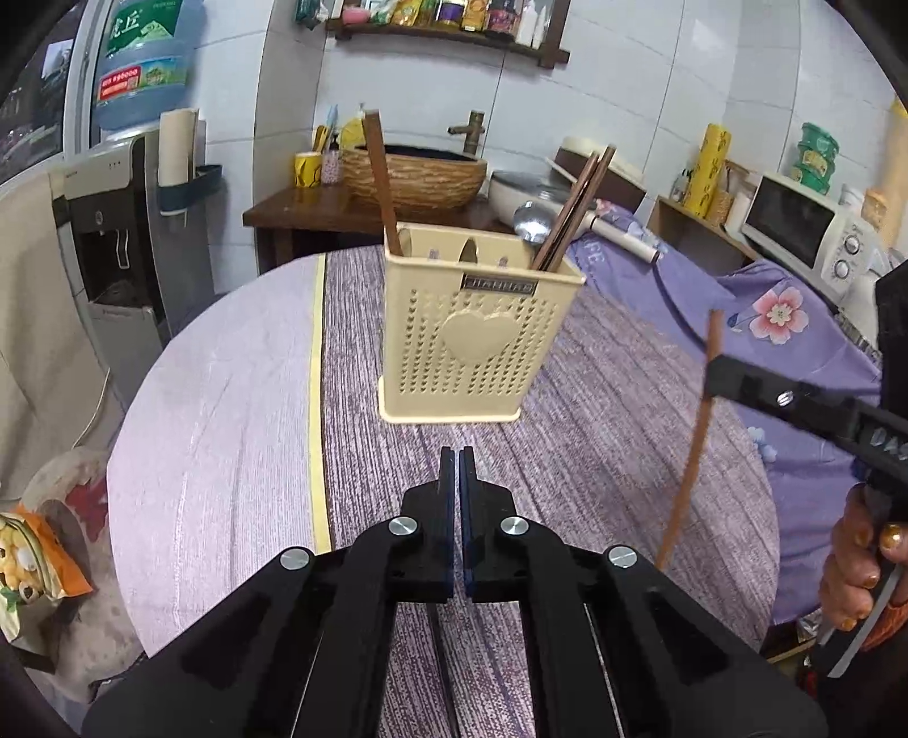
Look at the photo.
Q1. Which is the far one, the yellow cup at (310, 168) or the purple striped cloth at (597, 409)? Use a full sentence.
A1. Given the yellow cup at (310, 168) and the purple striped cloth at (597, 409), the farther one from the lens is the yellow cup.

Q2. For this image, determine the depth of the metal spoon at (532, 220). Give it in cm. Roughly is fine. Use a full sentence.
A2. Looking through the camera, the metal spoon at (532, 220) is about 28 centimeters away.

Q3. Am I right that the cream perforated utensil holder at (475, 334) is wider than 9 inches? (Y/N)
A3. N.

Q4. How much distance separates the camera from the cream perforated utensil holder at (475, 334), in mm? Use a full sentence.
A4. The cream perforated utensil holder at (475, 334) appears at a camera distance of 251 millimeters.

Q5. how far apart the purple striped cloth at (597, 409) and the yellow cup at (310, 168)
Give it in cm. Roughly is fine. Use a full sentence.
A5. A string stretched from the purple striped cloth at (597, 409) to the yellow cup at (310, 168) would measure 102 centimeters.

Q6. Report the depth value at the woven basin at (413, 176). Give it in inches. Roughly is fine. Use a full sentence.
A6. The distance between the lens and the woven basin at (413, 176) is 27 inches.

